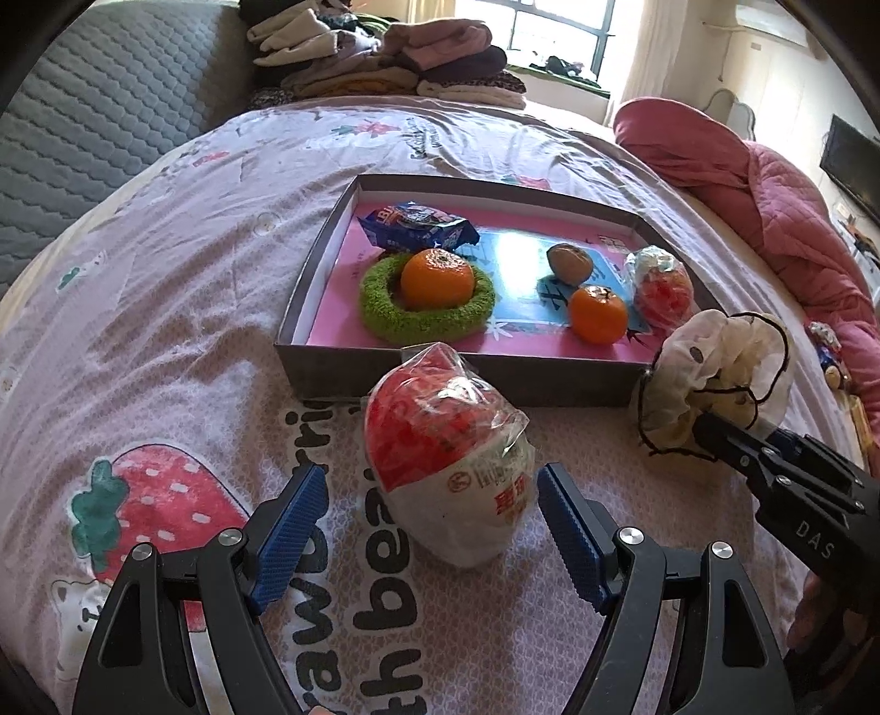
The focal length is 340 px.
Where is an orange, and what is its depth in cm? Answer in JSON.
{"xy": [435, 279], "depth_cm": 17.1}
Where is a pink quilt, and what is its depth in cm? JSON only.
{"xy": [649, 125], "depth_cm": 54.2}
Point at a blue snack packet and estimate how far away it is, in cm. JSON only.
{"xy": [411, 227], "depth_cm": 20.2}
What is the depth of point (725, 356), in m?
0.121
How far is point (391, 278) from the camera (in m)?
0.184
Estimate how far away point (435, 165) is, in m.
0.359
